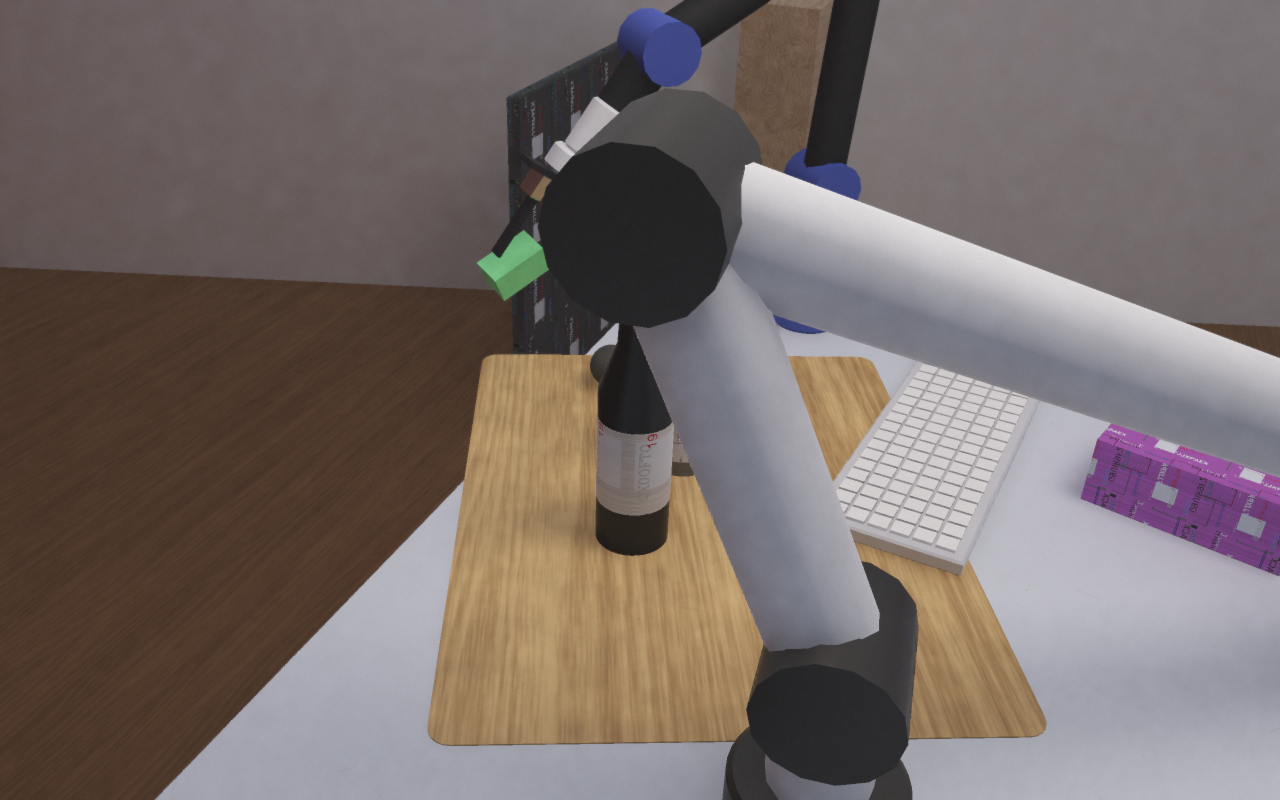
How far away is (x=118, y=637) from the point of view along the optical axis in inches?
84.53

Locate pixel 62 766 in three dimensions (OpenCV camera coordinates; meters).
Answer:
(-0.968, 0.614, 1.876)

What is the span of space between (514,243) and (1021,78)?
2.512m

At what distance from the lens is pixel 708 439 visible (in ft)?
1.776

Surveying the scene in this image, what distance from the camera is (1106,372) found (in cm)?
58.0

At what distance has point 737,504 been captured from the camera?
0.555 meters

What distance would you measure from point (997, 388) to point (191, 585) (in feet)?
5.793

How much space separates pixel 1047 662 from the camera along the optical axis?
0.813 metres

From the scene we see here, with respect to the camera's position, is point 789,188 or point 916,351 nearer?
point 789,188

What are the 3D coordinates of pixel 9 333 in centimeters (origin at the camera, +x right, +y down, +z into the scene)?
(-180.5, -19.0, 320.5)

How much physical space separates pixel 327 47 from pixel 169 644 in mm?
1826

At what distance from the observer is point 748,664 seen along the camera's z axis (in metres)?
0.799

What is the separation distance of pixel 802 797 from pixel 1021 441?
53.7 centimetres

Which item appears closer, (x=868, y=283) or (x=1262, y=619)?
(x=868, y=283)

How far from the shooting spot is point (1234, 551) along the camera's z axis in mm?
924

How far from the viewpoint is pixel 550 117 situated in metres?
2.577

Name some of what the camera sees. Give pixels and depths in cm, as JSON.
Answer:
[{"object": "bottle", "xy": [632, 453], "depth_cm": 85.3}, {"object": "keyboard", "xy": [933, 466], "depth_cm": 100.2}]

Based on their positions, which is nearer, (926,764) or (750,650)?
(926,764)
